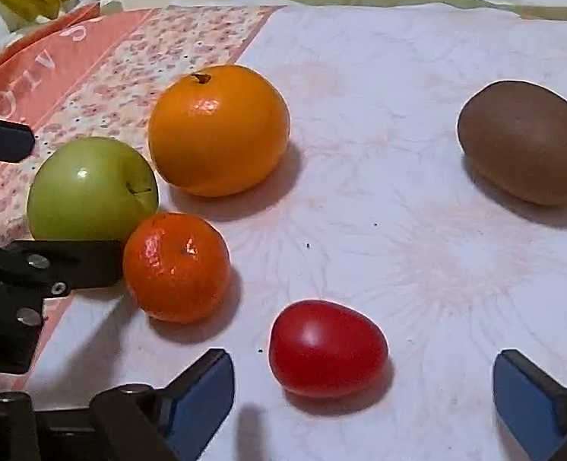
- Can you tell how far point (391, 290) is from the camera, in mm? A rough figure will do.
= 197
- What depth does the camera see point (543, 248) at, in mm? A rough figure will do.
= 195
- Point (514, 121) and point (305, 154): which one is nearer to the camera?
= point (514, 121)
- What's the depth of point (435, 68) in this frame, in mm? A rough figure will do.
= 289
